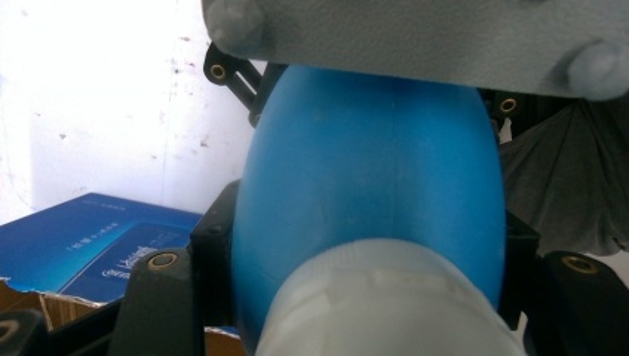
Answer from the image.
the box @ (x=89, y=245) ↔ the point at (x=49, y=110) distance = 18 centimeters.
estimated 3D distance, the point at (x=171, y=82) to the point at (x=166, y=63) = 2 centimeters.
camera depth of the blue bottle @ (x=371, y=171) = 7 centimeters.
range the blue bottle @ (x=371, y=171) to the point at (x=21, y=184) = 46 centimeters.
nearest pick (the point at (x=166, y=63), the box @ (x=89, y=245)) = The box @ (x=89, y=245).
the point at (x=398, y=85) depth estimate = 7 centimeters.
